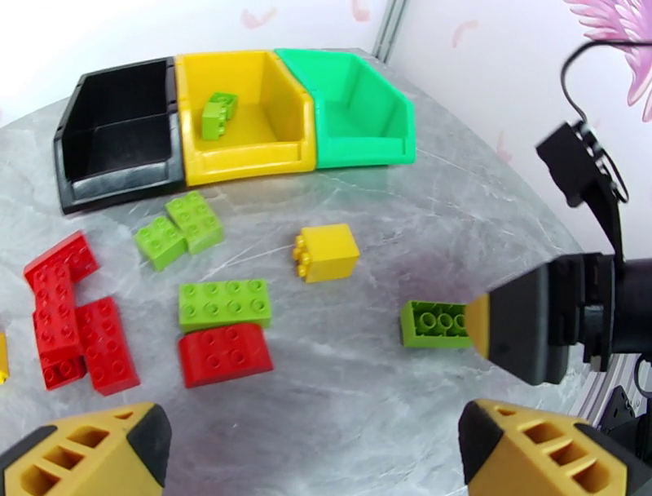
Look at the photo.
width of the yellow lego @ column 327, row 254 in millimetres? A rough figure will do. 51 millimetres.
Range to the yellow lego @ column 327, row 254 in millimetres? A rough figure will do. 254 millimetres.
Which one is less deep in the scene, the stray green brick @ column 159, row 240 or the yellow bin? The stray green brick.
